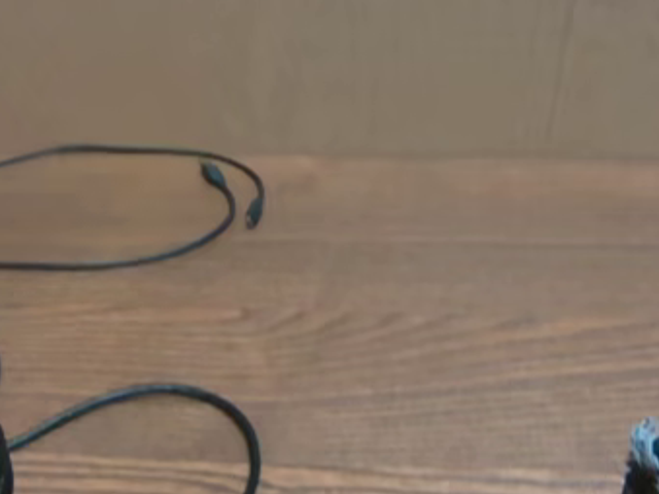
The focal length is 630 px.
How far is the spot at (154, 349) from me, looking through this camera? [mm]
377 millimeters
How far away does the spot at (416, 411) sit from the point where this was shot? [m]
0.330 meters
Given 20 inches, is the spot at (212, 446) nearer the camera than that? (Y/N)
Y
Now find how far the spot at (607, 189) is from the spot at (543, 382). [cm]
26.6 centimeters
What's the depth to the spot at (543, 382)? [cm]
34.7 centimeters
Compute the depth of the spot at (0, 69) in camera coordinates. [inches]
23.6 inches
